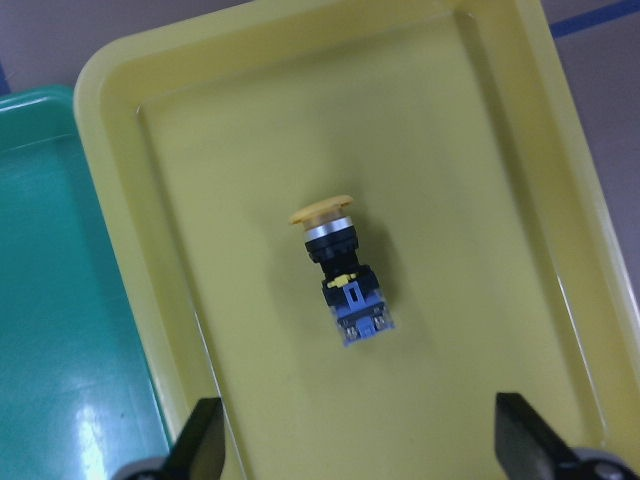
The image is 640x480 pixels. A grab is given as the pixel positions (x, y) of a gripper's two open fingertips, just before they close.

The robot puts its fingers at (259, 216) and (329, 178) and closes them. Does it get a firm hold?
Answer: No

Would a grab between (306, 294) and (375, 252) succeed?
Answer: Yes

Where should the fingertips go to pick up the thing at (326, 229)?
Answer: [[298, 283], [380, 253]]

